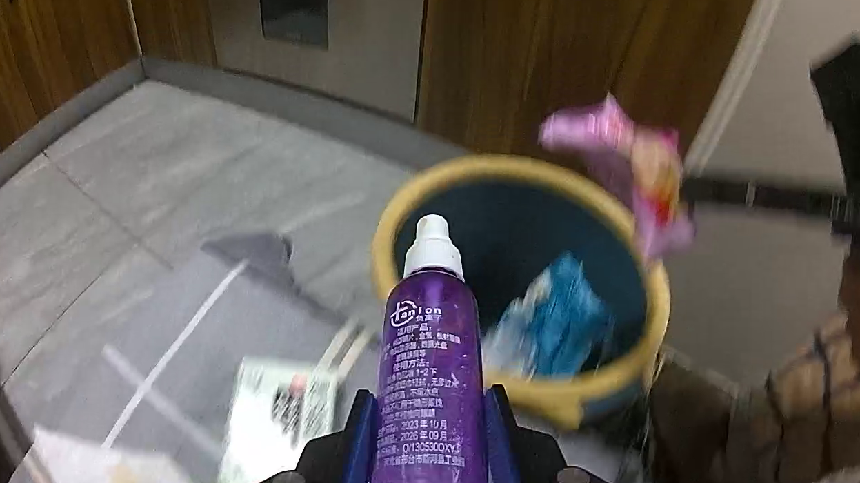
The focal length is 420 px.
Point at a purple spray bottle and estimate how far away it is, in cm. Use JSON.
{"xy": [428, 397], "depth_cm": 10.6}
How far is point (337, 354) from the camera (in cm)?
30.8
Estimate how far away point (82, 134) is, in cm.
88.7
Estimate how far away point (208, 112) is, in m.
0.935
